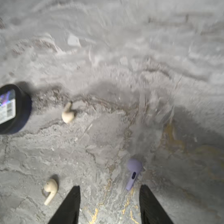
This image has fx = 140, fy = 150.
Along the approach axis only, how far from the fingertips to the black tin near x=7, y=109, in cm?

About 14.1 cm, forward only.

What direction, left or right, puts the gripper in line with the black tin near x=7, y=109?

Left.

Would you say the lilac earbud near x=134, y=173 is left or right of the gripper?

It's right for the lilac earbud near x=134, y=173.

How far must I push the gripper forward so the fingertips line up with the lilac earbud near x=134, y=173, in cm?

Still 4.6 cm.

